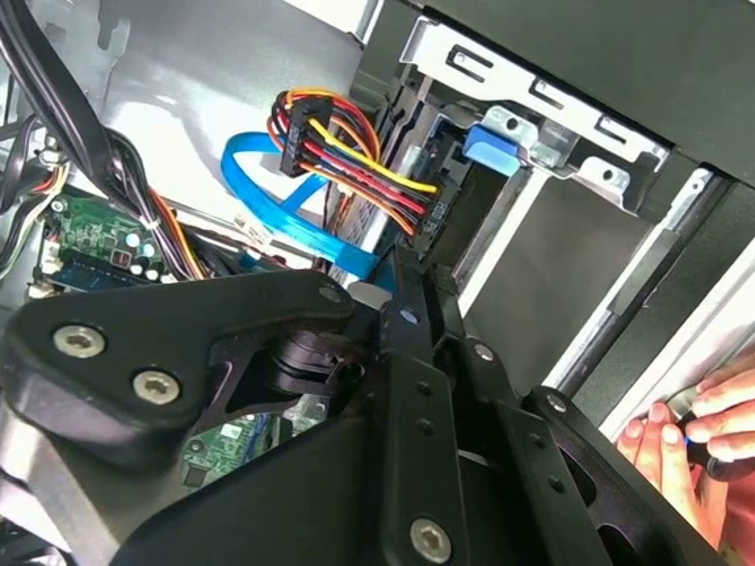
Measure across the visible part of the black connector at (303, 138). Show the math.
Real size ~ 2.5 cm
Edges: (292, 176), (315, 99)
Size in pixels = sqrt((315 - 292)**2 + (176 - 99)**2) = 80 px
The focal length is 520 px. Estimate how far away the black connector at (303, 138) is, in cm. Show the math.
Depth = focal length * real size / size in pixels = 520 * 2.5 / 80 = 16.2 cm
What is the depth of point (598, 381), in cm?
18.1
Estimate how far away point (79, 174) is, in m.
0.290
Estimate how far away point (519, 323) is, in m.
0.261
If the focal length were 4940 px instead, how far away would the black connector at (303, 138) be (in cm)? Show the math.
Depth = focal length * real size / size in pixels = 4940 * 2.5 / 80 = 154.4 cm
